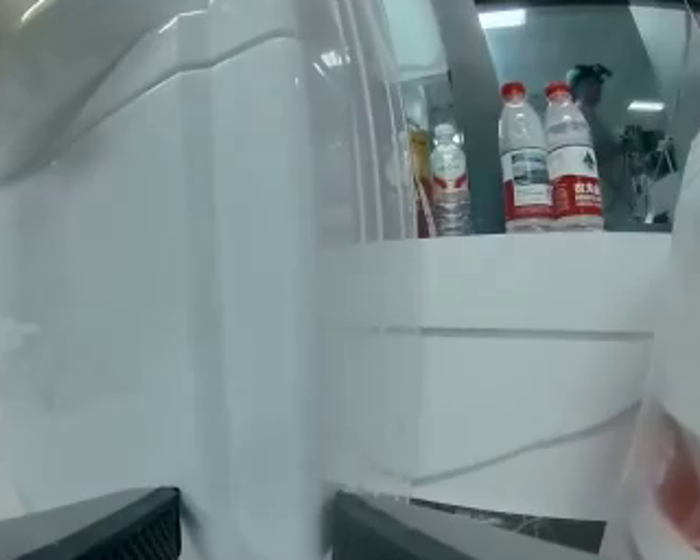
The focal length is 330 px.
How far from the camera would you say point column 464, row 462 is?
32.0 centimetres

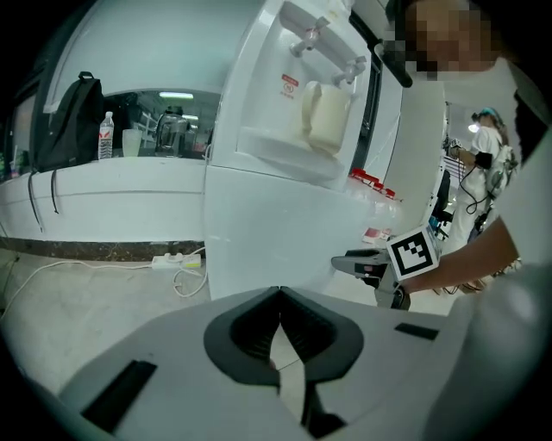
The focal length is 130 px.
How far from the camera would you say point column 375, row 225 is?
66.6 centimetres

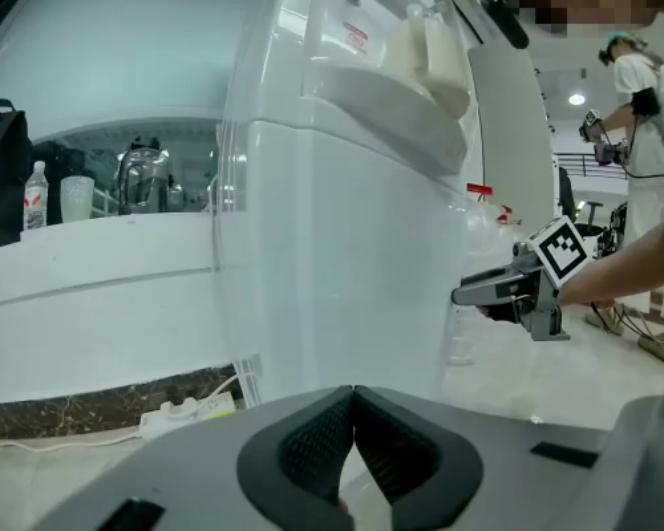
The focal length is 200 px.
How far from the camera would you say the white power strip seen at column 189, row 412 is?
27.2 centimetres

